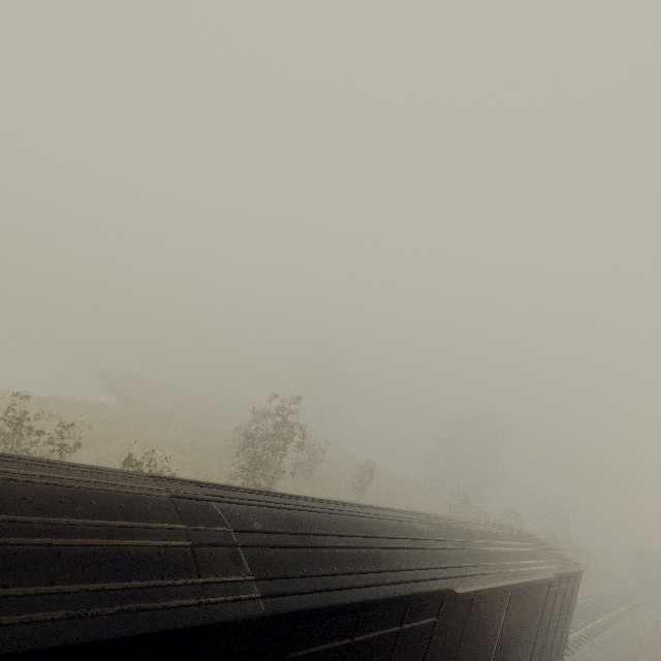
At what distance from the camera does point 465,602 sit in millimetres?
7336

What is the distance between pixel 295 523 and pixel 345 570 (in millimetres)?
1171

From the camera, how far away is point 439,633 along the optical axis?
6730 millimetres

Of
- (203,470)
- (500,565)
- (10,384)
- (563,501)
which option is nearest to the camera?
(500,565)

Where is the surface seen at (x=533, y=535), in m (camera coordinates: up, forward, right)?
(-9.99, 16.11, 9.89)

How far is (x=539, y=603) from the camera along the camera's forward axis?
11000mm

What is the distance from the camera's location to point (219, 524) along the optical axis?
4918mm

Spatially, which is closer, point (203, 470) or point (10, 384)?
point (203, 470)

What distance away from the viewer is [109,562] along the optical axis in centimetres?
344

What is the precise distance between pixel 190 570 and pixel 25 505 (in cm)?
193

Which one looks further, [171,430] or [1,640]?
[171,430]

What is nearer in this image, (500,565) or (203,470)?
(500,565)

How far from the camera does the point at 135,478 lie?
551cm

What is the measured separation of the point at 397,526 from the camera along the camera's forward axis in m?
8.41

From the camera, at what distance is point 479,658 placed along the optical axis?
26.8 ft

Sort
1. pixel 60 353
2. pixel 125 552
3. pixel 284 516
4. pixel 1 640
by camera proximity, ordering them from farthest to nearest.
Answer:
pixel 60 353 → pixel 284 516 → pixel 125 552 → pixel 1 640

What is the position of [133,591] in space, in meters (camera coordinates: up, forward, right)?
(-2.60, 3.30, -1.96)

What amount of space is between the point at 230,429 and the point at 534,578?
31.4m

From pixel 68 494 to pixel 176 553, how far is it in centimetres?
154

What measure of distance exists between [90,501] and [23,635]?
173 centimetres

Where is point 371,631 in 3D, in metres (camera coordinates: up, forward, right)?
(-4.78, 5.25, 0.65)
